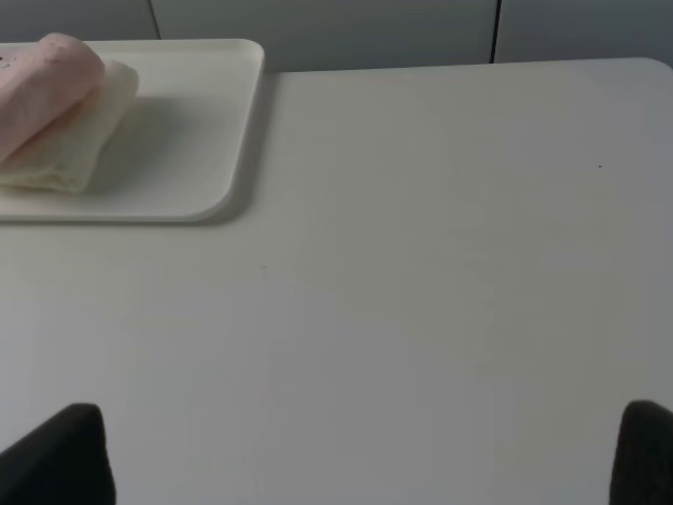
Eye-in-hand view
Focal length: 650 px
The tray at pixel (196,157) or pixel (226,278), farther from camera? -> The tray at pixel (196,157)
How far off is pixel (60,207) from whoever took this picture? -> 522 millimetres
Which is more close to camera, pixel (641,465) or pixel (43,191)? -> Pixel (641,465)
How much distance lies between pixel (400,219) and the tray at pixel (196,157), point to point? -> 186 millimetres
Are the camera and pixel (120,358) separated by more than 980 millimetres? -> Nope
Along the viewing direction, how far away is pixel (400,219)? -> 483 millimetres
